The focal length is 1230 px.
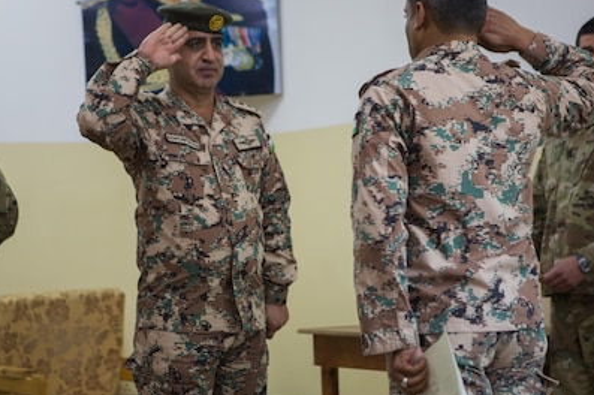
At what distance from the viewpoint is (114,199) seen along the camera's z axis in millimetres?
6629

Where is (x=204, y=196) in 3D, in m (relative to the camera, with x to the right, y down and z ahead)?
(-0.29, 0.00, 3.88)

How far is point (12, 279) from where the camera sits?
6.35m

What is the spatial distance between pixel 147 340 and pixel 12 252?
8.78 feet

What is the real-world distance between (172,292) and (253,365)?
36 centimetres

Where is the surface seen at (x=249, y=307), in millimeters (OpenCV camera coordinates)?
(-152, 349, 3893)

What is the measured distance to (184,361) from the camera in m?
3.79

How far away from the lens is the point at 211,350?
3.82 metres

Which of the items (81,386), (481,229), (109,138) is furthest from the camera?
(81,386)

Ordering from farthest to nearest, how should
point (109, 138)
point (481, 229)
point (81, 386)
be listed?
point (81, 386) → point (109, 138) → point (481, 229)

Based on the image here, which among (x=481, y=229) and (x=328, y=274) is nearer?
(x=481, y=229)

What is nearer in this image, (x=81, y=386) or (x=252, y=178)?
(x=252, y=178)

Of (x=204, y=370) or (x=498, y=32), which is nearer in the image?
(x=498, y=32)

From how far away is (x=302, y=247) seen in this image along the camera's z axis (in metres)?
6.48

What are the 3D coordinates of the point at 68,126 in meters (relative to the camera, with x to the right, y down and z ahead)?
(-1.21, -0.38, 6.49)

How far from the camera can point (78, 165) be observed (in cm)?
653

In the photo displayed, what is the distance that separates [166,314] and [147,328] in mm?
94

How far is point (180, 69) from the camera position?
400cm

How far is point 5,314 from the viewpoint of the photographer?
6.11m

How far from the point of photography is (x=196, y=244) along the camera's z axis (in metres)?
3.85

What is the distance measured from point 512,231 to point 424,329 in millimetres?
311

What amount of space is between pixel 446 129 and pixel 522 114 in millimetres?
223

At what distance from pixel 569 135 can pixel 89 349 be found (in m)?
2.78
